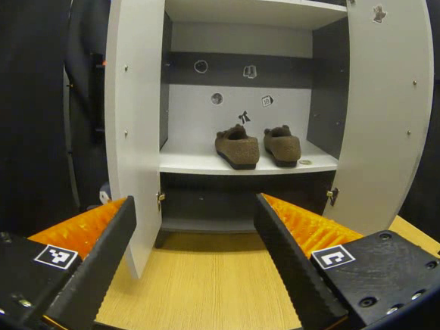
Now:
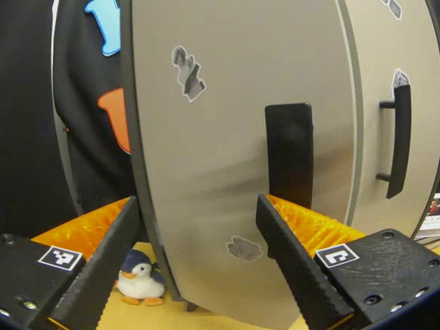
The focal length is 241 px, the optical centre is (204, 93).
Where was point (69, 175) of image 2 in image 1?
[66, 127]
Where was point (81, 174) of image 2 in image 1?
[77, 124]
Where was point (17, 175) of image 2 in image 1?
[26, 120]
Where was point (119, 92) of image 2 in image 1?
hidden
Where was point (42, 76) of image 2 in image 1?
[58, 40]
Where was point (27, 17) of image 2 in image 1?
out of view
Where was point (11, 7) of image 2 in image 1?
out of view
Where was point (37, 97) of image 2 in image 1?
[52, 57]
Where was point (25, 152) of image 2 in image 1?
[36, 102]
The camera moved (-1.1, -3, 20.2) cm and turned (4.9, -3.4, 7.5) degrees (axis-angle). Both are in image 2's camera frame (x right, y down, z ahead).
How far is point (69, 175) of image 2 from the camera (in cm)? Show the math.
In image 1: (66, 127)
Lens distortion: too large to triangulate
Estimated depth ≈ 82.5 cm
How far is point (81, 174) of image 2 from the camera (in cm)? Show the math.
In image 1: (77, 124)
Lens distortion: too large to triangulate
Estimated depth ≈ 84.3 cm
